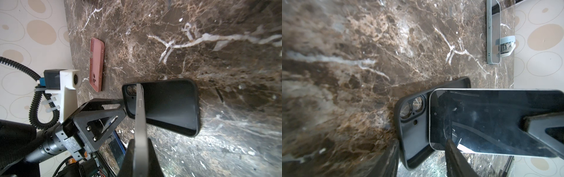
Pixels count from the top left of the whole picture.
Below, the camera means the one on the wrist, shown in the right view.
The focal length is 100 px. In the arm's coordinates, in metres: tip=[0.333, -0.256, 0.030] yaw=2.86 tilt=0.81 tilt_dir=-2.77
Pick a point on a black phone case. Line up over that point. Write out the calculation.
Black phone case: pixel (413, 130)
Spot straight below the gripper: (410, 138)
Error right in the image: about 0.003 m
Error up in the image: about 0.007 m
Image right, in the arm's axes = (cos(yaw), sin(yaw)) = (cos(2.86), sin(2.86)) = (-0.961, 0.278)
Image up, in the arm's axes = (-sin(yaw), cos(yaw)) = (-0.278, -0.961)
Move = error right * image right + error up * image up = 0.003 * (-0.961, 0.278) + 0.007 * (-0.278, -0.961) = (-0.005, -0.006) m
Goal = tip + move = (0.333, -0.256) + (-0.005, -0.006) = (0.328, -0.262) m
Length of the move = sqrt((-0.005)^2 + (-0.006)^2) = 0.008 m
Lined up to begin with (within 0.02 m)? 0.008 < 0.02, so yes
